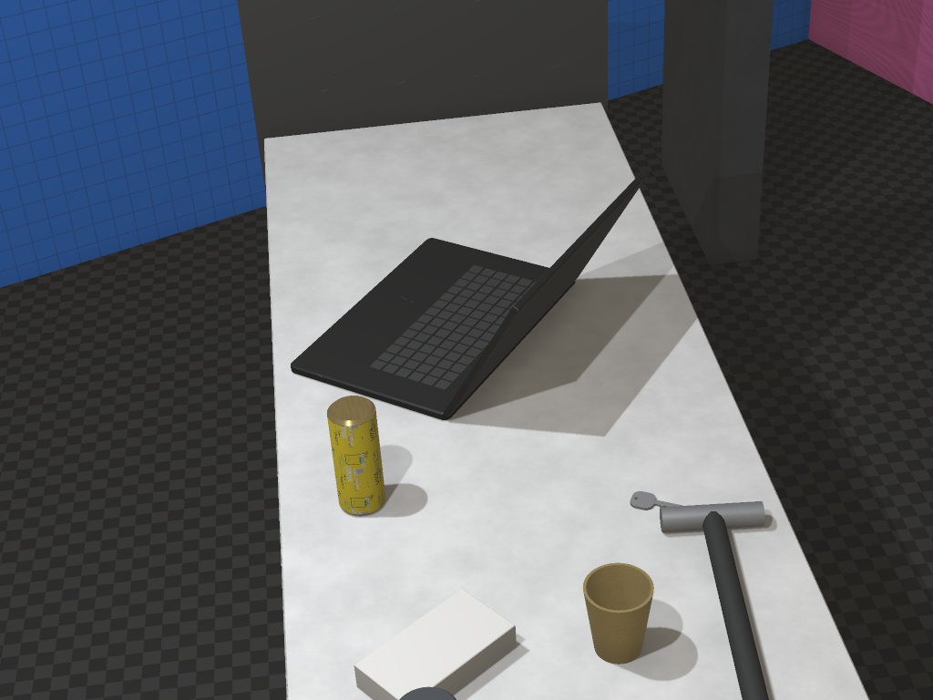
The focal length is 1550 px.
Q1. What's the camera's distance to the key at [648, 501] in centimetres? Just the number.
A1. 172

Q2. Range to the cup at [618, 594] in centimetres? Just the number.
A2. 154

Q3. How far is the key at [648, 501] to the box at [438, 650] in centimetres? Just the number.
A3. 33

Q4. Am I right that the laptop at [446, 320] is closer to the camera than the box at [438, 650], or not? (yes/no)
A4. No

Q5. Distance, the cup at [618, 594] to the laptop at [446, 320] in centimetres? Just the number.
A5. 58

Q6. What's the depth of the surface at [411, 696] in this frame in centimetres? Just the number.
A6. 131

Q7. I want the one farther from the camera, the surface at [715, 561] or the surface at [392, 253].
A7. surface at [392, 253]

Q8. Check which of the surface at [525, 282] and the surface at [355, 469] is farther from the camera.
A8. surface at [525, 282]

